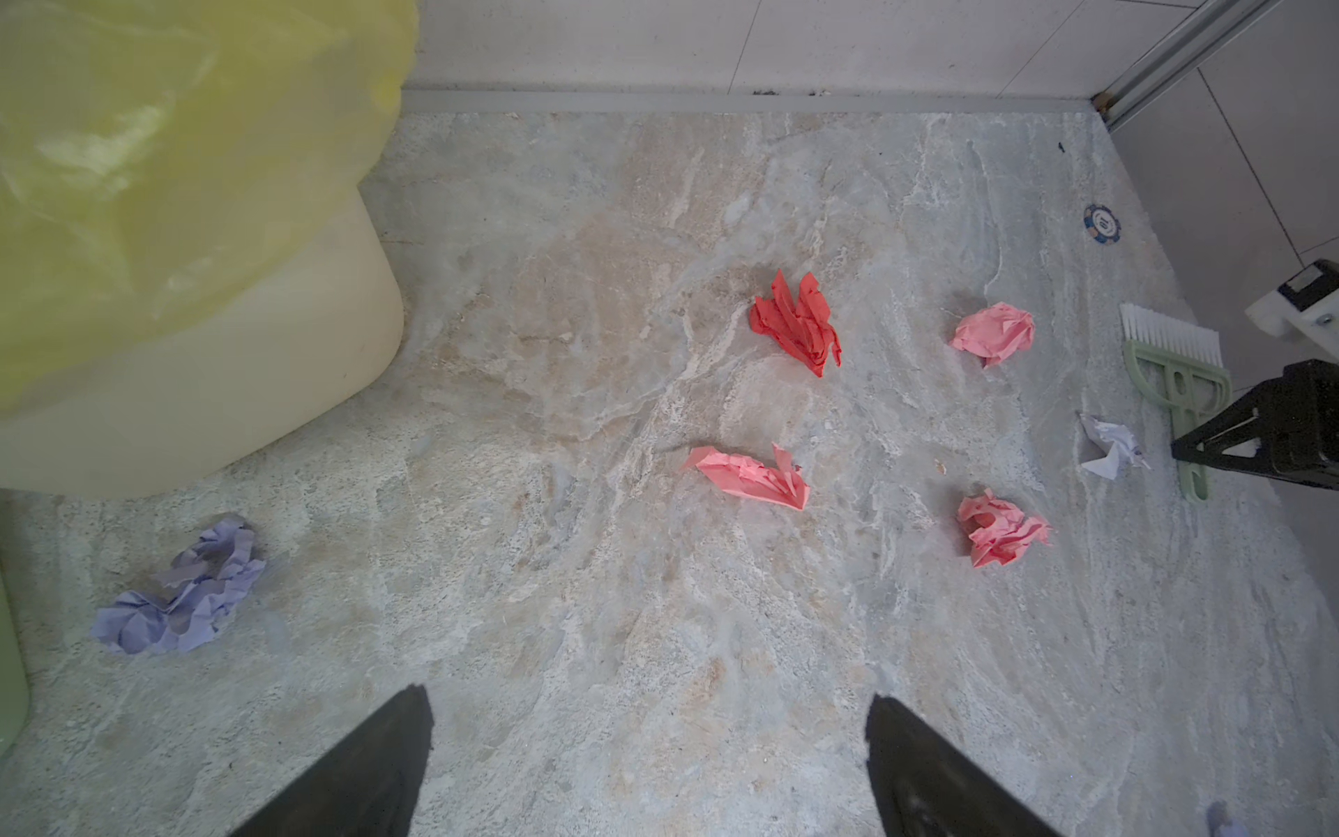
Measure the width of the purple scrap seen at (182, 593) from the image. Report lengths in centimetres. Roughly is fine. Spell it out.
Four centimetres
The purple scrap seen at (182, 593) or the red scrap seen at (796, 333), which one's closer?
The purple scrap
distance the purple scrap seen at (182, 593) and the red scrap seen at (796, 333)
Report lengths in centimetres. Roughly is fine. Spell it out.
Thirty-eight centimetres
